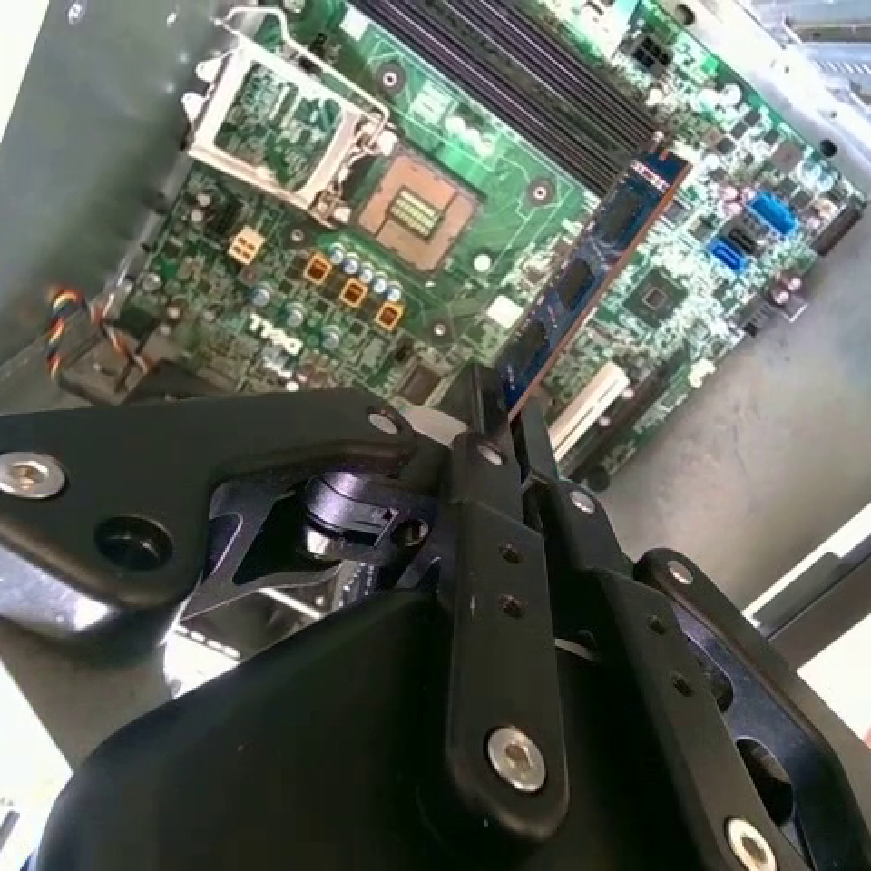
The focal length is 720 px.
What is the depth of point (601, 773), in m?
0.072
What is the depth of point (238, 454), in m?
0.089
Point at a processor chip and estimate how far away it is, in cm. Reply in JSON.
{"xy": [420, 209], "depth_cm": 30.7}
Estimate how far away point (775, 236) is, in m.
0.314
